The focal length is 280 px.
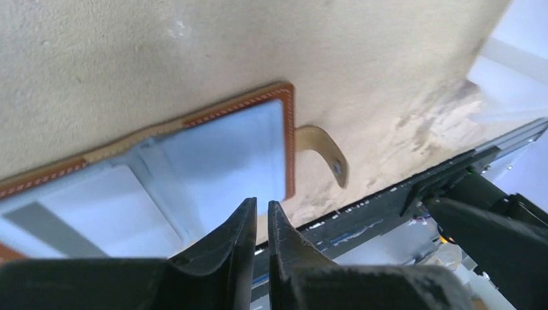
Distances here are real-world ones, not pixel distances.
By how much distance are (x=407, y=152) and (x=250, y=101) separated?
0.219 meters

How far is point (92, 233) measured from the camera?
0.141 meters

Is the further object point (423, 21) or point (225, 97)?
point (423, 21)

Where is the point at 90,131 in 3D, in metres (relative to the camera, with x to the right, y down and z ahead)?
(-0.075, -0.010, 0.116)

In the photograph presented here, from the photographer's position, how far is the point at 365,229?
1.211ft

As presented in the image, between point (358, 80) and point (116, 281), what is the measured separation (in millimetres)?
175

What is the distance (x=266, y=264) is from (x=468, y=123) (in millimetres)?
286

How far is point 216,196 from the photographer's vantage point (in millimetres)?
168

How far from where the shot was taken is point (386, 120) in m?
0.229

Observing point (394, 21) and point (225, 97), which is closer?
point (225, 97)

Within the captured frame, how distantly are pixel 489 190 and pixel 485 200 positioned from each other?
0.056ft

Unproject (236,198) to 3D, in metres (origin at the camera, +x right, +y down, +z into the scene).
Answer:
(-0.024, 0.028, 0.179)

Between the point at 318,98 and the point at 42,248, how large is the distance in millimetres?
160

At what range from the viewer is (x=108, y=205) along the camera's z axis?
0.134m

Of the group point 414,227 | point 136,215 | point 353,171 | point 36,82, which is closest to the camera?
point 36,82

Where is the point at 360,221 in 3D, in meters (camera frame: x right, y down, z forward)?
(0.106, 0.082, 0.346)

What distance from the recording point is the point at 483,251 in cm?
13.4

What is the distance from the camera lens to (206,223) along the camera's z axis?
0.182 metres

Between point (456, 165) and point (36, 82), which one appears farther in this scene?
point (456, 165)

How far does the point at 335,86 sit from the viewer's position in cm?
17.2

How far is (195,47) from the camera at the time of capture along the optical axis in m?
0.115

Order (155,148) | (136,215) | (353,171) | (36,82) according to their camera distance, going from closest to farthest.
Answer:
(36,82) → (155,148) → (136,215) → (353,171)
